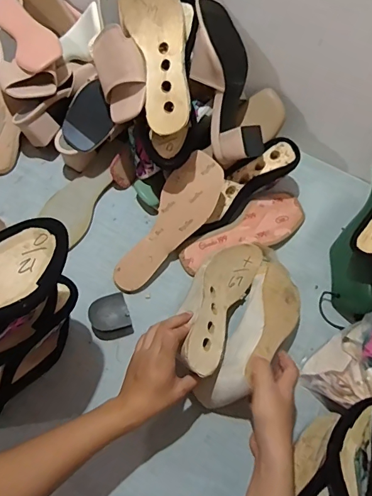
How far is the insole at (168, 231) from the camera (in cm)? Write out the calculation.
Endpoints: (211, 156), (130, 293)
Real span ≈ 25.1 cm
Span in the image = √((211 − 130)² + (293 − 156)²) = 159 px
Focal length ≈ 410 px
Depth = focal length × real span / span in the image = 410 × 25.1 / 159 = 64.7 cm
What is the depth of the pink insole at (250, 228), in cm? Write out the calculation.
Endpoints: (178, 256), (303, 211)
Real span ≈ 21.9 cm
Span in the image = √((303 − 178)² + (256 − 211)²) = 133 px
Depth = focal length × real span / span in the image = 410 × 21.9 / 133 = 67.5 cm
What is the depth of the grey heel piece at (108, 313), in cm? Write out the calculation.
Endpoints: (102, 296), (116, 338)
Real span ≈ 6.6 cm
Span in the image = √((116 − 102)² + (338 − 296)²) = 44 px
Depth = focal length × real span / span in the image = 410 × 6.6 / 44 = 61.5 cm
